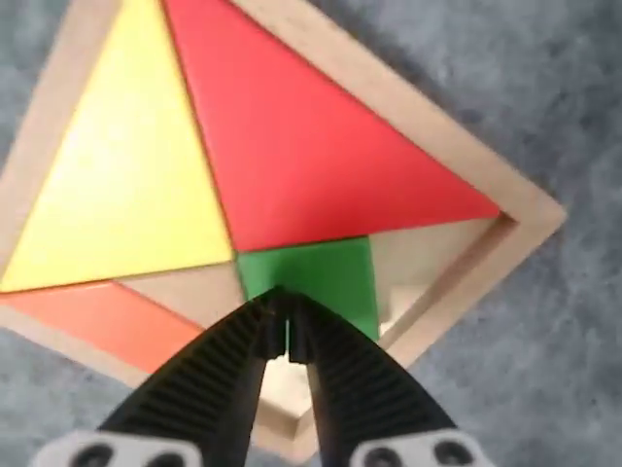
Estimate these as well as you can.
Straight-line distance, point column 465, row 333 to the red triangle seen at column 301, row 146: 8.3 cm.
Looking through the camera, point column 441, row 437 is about 7.6 cm away.
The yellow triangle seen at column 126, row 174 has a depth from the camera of 11.2 cm.
